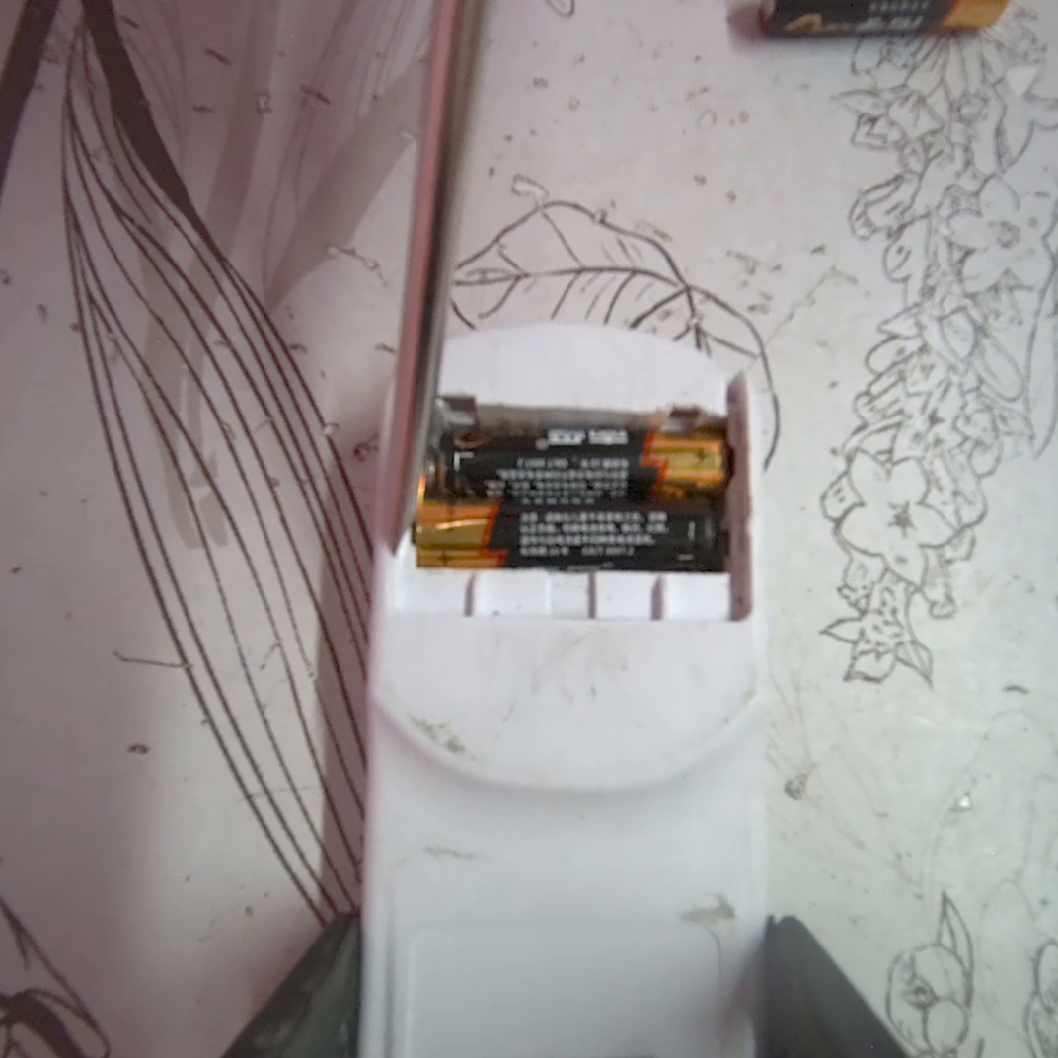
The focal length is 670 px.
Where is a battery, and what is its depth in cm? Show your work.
Location: (611, 536)
Endpoints: (413, 536), (720, 536)
Span in the image = 720 − 413 = 307 px
Actual span ≈ 4.4 cm
Depth = focal length × actual span / span in the image = 670 × 4.4 / 307 = 9.6 cm
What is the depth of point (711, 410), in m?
0.10
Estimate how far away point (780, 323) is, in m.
0.12
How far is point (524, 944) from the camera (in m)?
0.09
